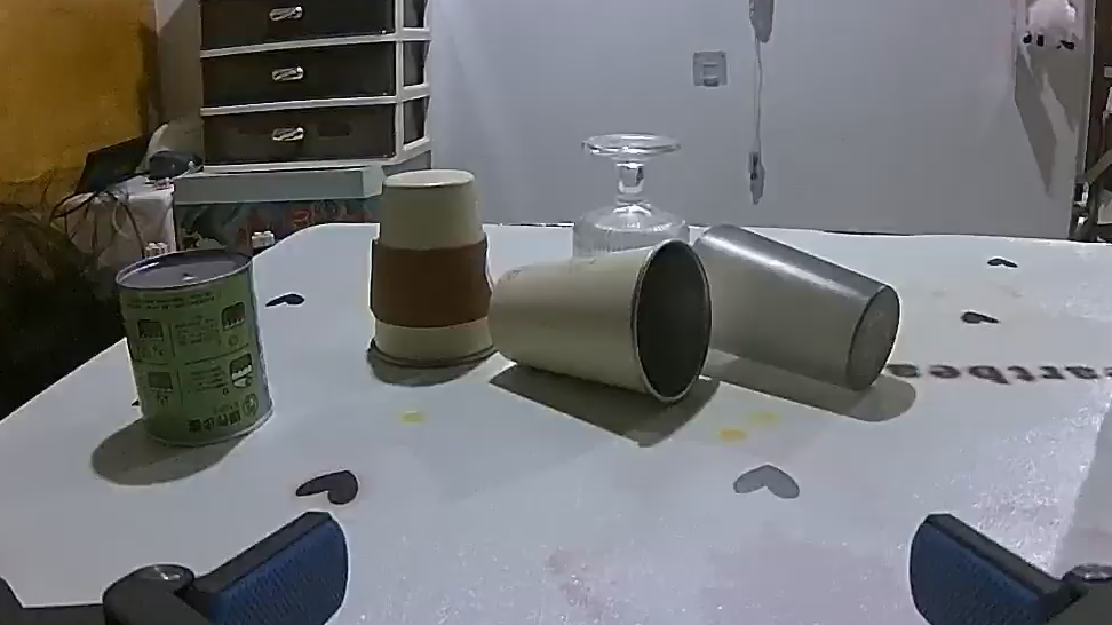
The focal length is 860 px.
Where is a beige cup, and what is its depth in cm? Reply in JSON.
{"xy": [597, 317], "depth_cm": 41.6}
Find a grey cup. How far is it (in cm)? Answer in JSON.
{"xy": [797, 317], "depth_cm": 44.5}
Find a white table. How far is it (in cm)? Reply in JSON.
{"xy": [632, 586], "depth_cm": 29.3}
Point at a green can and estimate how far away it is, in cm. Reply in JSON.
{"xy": [197, 346], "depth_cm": 37.0}
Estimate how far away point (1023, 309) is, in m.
0.584
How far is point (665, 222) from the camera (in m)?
0.507
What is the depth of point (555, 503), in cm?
34.7
